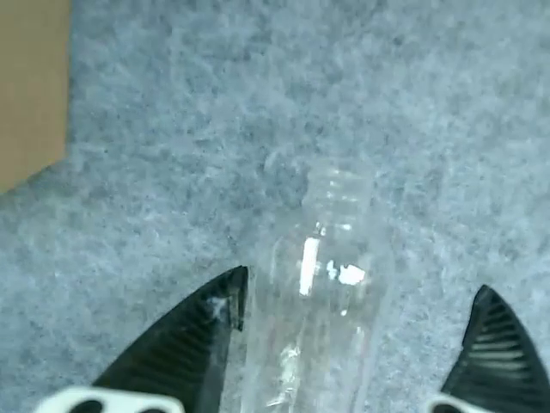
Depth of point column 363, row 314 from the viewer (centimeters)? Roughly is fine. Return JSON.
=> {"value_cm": 14}
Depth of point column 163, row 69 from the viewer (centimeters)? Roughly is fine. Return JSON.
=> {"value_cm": 12}
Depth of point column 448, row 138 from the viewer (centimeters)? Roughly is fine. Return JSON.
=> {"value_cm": 12}
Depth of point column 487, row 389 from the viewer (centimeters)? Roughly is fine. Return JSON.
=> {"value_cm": 8}
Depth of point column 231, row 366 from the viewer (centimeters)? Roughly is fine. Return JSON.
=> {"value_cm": 16}
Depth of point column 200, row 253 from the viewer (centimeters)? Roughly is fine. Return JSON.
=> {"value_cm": 14}
